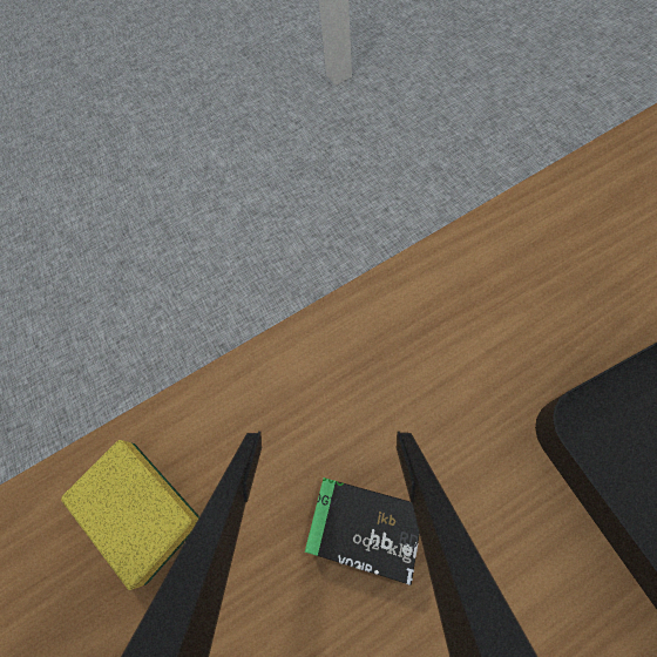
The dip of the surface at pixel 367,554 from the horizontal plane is 0 deg.
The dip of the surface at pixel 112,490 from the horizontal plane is 0 deg.
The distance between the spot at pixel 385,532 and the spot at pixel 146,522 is 195 mm.
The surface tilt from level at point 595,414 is 0 deg.
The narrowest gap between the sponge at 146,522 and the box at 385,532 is 98 mm.
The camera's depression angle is 66 deg.
